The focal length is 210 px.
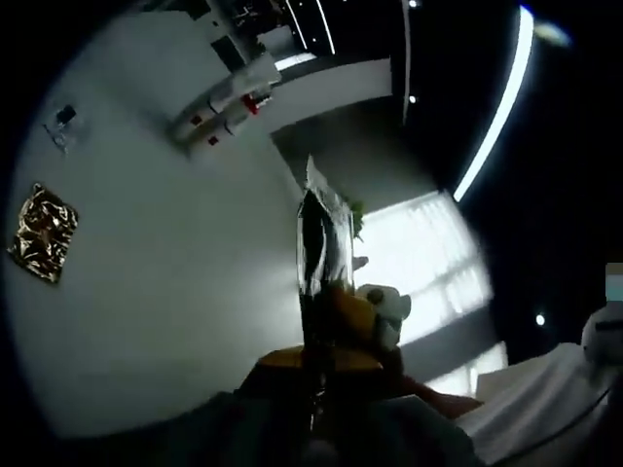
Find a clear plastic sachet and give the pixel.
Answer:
(321, 258)

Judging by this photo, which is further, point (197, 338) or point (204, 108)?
point (204, 108)

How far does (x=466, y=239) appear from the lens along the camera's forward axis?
2.218 m

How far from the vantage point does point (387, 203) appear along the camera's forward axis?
251.2 cm

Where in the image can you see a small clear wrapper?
[60,124]

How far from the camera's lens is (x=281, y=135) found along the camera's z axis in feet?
9.906

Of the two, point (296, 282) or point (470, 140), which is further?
point (470, 140)

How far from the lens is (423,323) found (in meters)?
2.089

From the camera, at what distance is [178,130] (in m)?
0.207

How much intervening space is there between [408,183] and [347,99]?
4.757 ft

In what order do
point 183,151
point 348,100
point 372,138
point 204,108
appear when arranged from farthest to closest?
1. point 372,138
2. point 348,100
3. point 183,151
4. point 204,108

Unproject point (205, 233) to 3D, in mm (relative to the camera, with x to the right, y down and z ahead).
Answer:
(-164, -29, 260)

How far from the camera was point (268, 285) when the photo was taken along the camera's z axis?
40.9 cm

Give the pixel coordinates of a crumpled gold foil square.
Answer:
[41,246]

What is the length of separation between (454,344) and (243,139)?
2745 millimetres

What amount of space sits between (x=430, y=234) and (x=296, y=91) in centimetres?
247.3

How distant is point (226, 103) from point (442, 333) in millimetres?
2654

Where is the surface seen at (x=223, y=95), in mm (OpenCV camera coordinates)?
(-134, -216, 196)

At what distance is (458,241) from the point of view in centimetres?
224.1

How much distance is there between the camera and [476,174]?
155.4 cm

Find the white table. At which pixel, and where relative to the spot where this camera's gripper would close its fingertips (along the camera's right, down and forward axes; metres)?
[165, 292], offset (-0.150, -0.012, 0.034)
